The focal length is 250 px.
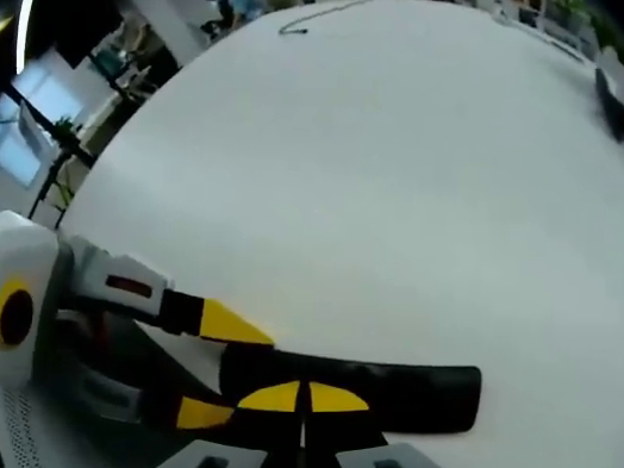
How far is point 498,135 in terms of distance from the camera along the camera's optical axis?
0.17m

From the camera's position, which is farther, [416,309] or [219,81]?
[219,81]

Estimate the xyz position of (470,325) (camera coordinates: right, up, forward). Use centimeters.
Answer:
(9.1, -4.9, 11.6)

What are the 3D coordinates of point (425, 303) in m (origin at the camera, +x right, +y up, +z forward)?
(0.066, -0.038, 0.131)

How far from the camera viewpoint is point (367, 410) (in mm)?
71

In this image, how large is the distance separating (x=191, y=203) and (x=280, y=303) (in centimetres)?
14.9

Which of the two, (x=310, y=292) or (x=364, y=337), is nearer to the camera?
(x=364, y=337)

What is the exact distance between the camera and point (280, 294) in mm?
158

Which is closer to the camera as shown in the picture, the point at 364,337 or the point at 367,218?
the point at 364,337

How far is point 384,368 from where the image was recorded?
0.11 metres

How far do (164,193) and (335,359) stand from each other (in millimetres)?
261

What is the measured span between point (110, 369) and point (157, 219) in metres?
0.19

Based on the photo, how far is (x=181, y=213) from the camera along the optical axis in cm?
23.0

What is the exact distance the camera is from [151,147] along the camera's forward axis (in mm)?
353

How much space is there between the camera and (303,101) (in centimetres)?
26.6

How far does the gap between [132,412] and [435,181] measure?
24.1 centimetres

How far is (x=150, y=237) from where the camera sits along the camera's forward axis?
0.23m

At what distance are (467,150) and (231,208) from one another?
0.679 feet

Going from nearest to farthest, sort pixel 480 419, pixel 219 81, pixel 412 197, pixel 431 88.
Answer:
pixel 480 419, pixel 412 197, pixel 431 88, pixel 219 81

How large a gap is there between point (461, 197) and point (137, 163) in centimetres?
45.2

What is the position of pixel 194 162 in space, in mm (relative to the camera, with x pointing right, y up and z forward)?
(-137, 88, 270)

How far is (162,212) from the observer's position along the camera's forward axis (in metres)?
0.24

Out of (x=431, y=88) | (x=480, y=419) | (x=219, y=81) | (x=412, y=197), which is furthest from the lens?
(x=219, y=81)
